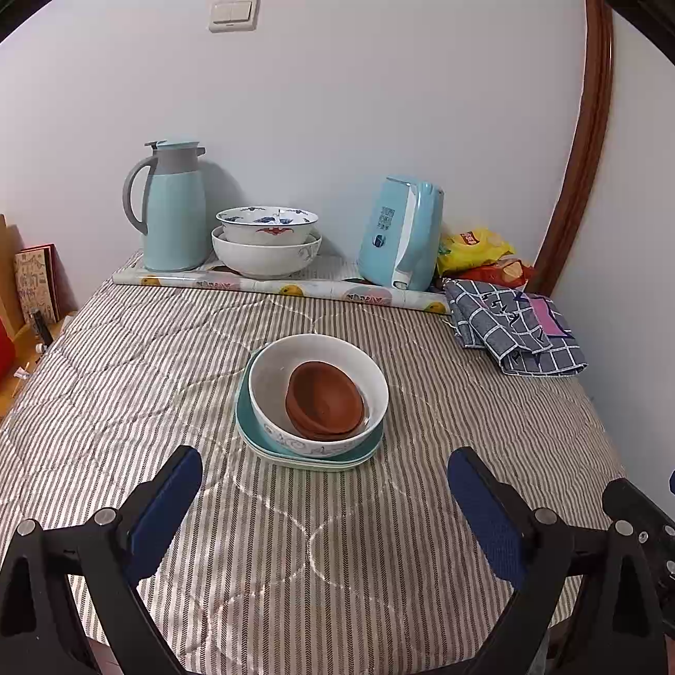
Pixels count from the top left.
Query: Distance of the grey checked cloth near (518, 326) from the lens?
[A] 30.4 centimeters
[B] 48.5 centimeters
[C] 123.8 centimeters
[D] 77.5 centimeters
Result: B
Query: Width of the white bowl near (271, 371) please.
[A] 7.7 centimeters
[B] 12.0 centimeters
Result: B
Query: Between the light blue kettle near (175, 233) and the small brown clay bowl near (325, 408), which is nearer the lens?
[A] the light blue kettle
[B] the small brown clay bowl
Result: B
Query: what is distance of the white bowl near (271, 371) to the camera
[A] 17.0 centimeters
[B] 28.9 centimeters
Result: B
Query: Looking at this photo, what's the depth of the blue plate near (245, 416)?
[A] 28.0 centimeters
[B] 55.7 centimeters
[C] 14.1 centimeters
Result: A
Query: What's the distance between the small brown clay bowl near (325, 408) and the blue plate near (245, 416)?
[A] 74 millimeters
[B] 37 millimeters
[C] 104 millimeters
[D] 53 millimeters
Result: A
